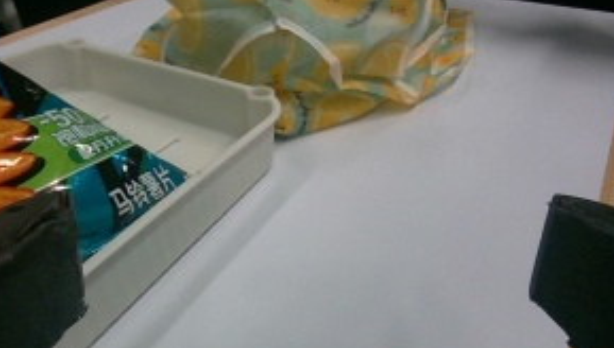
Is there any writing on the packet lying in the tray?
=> Yes, the packet has printed writing on it.
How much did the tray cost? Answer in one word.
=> Unknown
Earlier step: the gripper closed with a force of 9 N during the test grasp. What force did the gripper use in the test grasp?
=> The gripper used a force of 9 N in the test grasp.
What's the depth of point 160,215 in this frame?
=> 19.3 cm.
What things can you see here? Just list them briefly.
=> Tray, snack packet, lemon-patterned bag, white table surface, dark gripper fingers
Please report the distance between the lens and the tray wall at 185,194.
=> 20.5 cm.
Is the cloth bag at 323,13 more distant from the camera than 40 cm?
=> No.
Tell which is farther away: point 589,88 or point 264,66.
=> Point 589,88.
